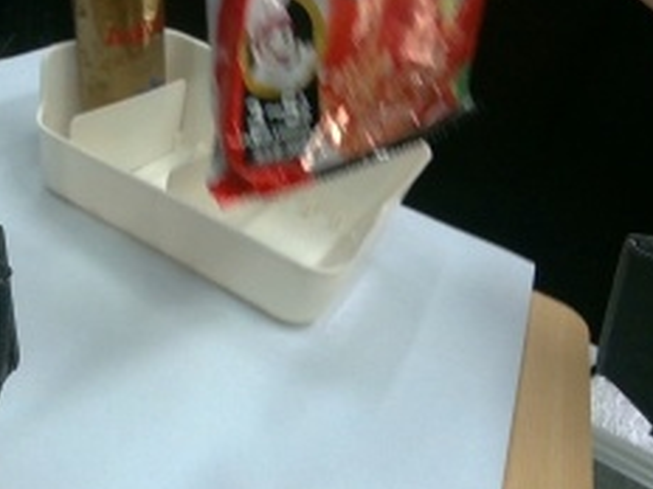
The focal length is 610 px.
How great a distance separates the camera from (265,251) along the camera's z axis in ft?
1.099

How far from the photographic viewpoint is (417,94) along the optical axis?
272 millimetres

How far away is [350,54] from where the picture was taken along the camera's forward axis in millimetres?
236

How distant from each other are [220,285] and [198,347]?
50 millimetres

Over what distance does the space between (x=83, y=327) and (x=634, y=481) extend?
141.9 cm

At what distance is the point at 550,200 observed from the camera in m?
0.805

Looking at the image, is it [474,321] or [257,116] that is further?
[474,321]

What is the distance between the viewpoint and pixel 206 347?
331 millimetres

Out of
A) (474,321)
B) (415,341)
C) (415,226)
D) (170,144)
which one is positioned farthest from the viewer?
(415,226)

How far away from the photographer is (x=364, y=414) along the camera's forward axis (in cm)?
33.0

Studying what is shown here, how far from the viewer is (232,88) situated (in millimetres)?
211

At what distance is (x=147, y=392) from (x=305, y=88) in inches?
6.56

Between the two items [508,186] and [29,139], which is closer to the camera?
[29,139]

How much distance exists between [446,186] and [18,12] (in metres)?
1.020

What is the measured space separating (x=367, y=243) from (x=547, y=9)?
524 millimetres

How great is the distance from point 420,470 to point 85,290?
203 millimetres

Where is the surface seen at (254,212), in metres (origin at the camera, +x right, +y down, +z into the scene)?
(-0.054, -0.024, 0.449)

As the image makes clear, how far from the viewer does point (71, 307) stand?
320mm

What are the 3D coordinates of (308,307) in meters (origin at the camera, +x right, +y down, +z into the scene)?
(-0.011, 0.036, 0.354)

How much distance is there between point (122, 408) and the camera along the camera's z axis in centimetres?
28.1

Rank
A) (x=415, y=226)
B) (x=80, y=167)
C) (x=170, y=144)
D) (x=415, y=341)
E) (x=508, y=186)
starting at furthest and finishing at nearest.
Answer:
(x=508, y=186), (x=415, y=226), (x=170, y=144), (x=415, y=341), (x=80, y=167)

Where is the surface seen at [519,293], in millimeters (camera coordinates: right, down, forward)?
(142, 37, 479)

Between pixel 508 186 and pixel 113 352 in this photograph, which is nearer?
pixel 113 352
